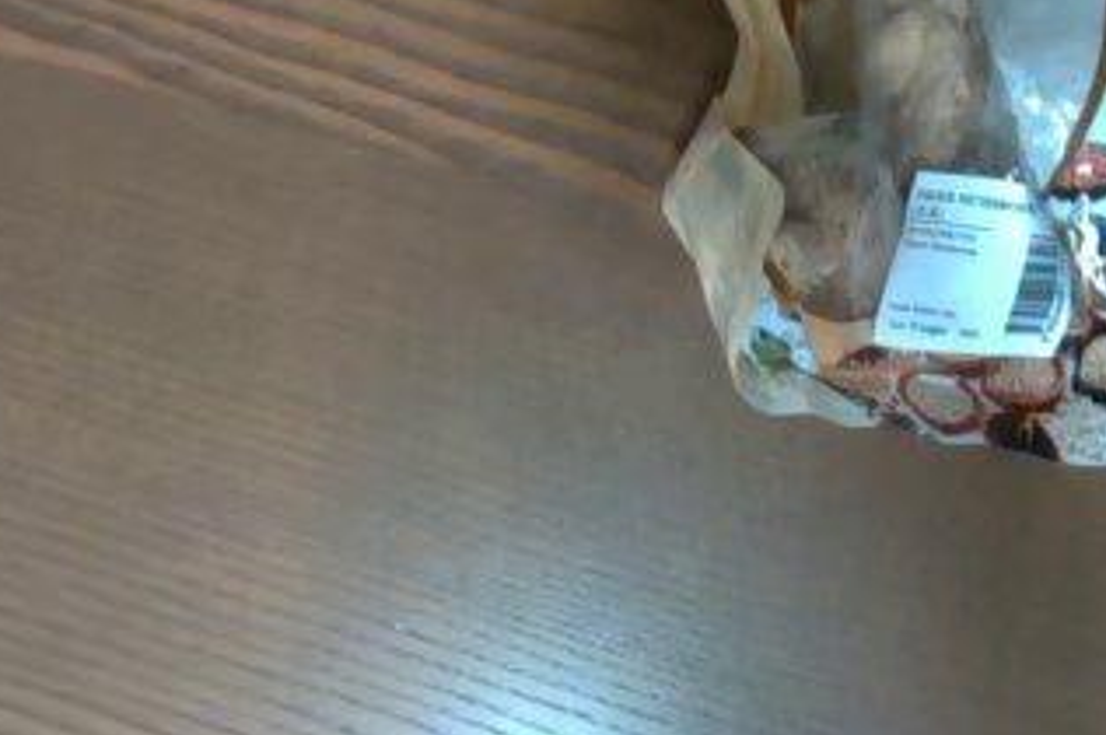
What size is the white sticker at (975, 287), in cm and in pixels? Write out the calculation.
Real size ≈ 4.0 cm
Edge pixels: (969, 352), (986, 178)
Apparent size = √((986 - 969)² + (352 - 178)²) = 175 px
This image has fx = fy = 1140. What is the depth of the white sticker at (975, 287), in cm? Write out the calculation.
Distance from the camera = focal length × real size / apparent size = 1140 × 4.0 / 175 = 26.1 cm
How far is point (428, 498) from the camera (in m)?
0.30
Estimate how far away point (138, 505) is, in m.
0.30
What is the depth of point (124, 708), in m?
0.30
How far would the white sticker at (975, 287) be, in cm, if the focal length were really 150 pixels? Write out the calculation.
Distance from the camera = focal length × real size / apparent size = 150 × 4.0 / 175 = 3.4 cm
